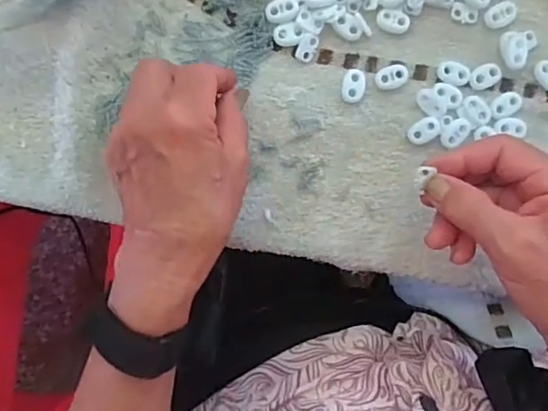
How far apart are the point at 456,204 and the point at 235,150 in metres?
0.127

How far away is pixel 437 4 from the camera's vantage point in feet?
1.170

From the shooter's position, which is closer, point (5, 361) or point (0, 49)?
point (0, 49)

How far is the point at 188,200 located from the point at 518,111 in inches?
9.31

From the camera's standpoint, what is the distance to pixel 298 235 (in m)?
0.378

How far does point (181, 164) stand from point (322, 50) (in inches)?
5.76

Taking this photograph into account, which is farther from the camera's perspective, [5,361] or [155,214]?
[5,361]

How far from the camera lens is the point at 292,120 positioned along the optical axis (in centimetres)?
36.7

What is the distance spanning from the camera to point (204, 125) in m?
0.280

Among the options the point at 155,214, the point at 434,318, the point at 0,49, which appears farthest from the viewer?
the point at 434,318

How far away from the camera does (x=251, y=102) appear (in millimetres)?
363

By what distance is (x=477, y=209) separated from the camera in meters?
0.293

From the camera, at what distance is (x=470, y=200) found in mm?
299

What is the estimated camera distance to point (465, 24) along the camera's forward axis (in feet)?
1.186

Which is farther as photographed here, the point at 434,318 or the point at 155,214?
the point at 434,318

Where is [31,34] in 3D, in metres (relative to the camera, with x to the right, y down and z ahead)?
(-0.158, -0.113, 0.353)

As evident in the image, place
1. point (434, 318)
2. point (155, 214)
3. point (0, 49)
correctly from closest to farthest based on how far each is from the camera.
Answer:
point (155, 214) < point (0, 49) < point (434, 318)

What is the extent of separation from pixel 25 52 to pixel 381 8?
0.237 meters

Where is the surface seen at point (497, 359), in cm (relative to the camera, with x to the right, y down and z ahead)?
(14.2, 9.6, 35.0)

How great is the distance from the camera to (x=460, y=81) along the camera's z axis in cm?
36.2

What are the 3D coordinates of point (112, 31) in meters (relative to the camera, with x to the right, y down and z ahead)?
(-0.107, -0.117, 0.357)

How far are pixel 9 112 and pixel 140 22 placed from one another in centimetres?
10.5

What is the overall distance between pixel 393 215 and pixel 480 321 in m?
0.123
